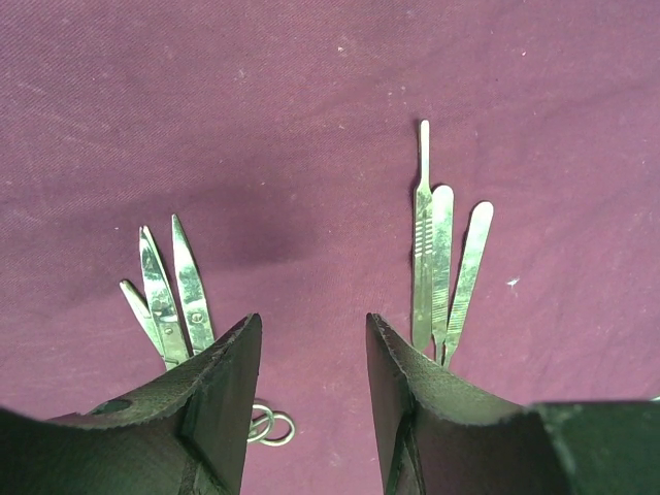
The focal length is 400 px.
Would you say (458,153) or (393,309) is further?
(393,309)

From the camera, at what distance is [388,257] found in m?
0.197

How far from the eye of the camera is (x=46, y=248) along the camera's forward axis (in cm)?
15.0

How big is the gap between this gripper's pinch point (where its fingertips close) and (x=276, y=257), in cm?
4.2

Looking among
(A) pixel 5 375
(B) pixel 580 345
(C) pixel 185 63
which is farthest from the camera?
(B) pixel 580 345

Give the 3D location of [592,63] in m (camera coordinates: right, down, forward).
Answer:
(0.114, -0.084, 0.177)

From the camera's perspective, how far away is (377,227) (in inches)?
7.36

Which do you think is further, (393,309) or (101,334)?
(393,309)

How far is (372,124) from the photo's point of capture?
16.2 cm

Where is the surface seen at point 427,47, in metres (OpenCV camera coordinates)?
(0.035, -0.078, 0.154)

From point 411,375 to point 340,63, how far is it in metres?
0.115

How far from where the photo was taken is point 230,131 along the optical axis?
149mm

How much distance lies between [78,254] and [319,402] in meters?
0.148

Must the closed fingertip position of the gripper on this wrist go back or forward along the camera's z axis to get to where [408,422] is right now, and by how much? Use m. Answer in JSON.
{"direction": "back", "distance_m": 0.079}

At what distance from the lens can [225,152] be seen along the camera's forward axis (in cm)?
15.2

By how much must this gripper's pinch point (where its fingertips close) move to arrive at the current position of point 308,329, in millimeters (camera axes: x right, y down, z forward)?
(-6, 16, 57)

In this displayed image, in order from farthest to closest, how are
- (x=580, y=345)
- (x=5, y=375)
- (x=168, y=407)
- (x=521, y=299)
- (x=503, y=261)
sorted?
(x=580, y=345)
(x=521, y=299)
(x=503, y=261)
(x=5, y=375)
(x=168, y=407)

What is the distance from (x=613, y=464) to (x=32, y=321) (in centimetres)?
19.7

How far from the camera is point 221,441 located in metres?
0.087

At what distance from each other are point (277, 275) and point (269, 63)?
8.9 cm

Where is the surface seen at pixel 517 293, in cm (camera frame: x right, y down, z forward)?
(10.7, 2.5, 23.8)

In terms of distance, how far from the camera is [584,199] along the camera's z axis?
216mm

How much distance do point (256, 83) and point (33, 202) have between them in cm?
9.0

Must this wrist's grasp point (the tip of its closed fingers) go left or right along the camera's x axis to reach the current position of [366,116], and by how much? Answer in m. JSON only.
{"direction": "right", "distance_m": 0.020}

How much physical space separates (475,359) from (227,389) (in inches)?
8.03

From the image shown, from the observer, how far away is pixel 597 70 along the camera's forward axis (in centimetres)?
18.0

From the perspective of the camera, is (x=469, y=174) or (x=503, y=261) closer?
(x=469, y=174)
